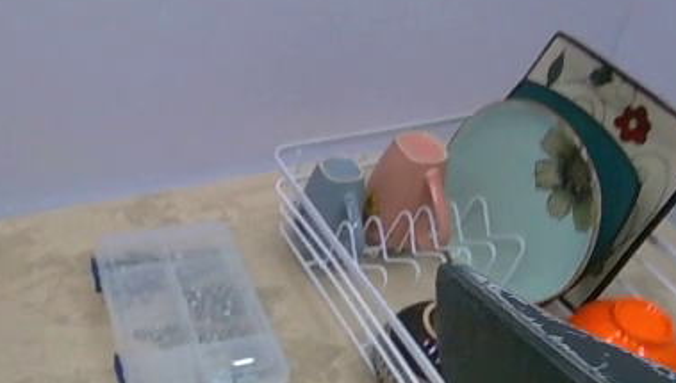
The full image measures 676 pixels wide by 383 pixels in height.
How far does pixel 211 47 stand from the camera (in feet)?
2.632

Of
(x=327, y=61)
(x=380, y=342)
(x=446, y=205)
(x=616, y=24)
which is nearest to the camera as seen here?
(x=380, y=342)

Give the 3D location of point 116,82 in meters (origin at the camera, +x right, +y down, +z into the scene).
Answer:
(-0.231, -0.113, 0.774)

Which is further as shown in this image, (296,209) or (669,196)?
(296,209)

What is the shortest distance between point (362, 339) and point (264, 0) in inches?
14.09

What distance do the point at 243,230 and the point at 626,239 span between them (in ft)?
1.237

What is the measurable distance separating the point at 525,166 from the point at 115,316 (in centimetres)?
41.7

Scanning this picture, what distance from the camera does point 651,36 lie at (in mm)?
1047

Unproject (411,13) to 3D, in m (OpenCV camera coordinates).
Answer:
(0.082, -0.208, 0.904)

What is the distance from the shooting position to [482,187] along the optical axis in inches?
32.22

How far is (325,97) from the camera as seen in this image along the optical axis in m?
0.922

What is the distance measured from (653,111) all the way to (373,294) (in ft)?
1.028

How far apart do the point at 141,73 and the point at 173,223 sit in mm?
166

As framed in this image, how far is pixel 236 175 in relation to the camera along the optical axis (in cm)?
90.8

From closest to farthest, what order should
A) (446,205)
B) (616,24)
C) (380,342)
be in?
(380,342), (446,205), (616,24)

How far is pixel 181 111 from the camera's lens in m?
0.834

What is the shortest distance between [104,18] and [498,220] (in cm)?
44.2

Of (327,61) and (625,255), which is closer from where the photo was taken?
(625,255)

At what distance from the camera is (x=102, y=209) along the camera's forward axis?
82.2cm

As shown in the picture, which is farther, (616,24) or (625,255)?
(616,24)

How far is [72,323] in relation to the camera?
697 millimetres

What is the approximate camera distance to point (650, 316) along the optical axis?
0.727m

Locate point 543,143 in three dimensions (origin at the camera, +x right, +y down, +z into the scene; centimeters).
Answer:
(19.1, -4.7, 76.0)
